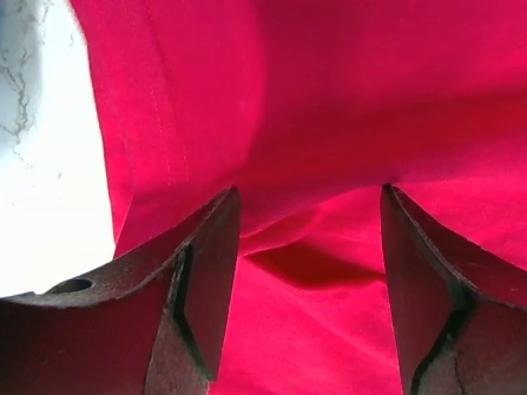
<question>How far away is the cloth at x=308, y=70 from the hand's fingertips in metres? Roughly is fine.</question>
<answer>0.04</answer>
